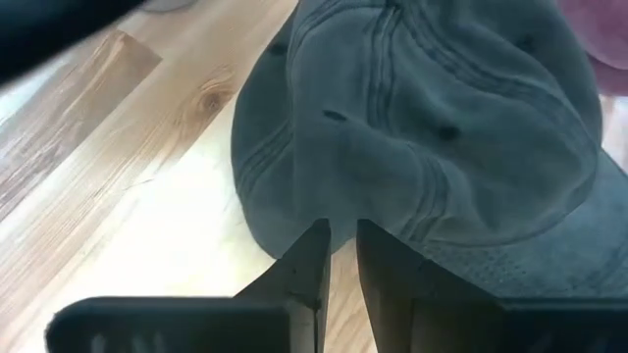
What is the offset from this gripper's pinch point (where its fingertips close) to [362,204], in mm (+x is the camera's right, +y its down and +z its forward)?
(9, -9, 21)

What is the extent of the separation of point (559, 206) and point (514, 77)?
0.212ft

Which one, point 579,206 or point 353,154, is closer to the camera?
point 353,154

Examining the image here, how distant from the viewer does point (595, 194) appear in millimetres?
164

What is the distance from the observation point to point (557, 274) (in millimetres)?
160

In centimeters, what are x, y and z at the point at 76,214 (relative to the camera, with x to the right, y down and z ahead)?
(-11.5, 1.7, 15.1)

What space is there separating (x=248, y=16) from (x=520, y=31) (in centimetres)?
14.9

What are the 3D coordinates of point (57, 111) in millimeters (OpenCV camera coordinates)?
(-132, -35, 161)

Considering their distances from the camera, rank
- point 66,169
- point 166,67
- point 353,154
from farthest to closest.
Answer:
1. point 166,67
2. point 66,169
3. point 353,154

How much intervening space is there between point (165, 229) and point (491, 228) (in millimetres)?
156

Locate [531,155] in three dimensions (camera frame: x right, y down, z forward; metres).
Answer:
(0.094, -0.011, 0.138)

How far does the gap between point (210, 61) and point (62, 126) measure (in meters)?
0.08

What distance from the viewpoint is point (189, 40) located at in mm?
185

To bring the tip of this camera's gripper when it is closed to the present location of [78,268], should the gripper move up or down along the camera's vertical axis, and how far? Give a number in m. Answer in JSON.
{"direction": "down", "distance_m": 0.022}

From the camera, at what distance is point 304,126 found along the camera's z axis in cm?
12.7

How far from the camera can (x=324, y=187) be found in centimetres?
12.8

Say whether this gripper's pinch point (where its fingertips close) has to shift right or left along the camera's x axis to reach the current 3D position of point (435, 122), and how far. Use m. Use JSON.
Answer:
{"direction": "right", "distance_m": 0.041}

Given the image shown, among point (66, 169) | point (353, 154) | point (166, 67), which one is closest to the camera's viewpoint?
point (353, 154)

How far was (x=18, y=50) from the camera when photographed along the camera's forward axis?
0.16 metres

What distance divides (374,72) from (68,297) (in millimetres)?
170

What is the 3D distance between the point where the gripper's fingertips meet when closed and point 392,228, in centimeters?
3.6

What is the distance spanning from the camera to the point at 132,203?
0.516ft

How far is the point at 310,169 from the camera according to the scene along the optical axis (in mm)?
128

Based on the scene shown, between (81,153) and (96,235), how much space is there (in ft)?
0.14

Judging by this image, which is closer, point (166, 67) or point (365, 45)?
point (365, 45)

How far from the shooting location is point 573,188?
0.14 meters

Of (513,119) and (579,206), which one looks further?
(579,206)
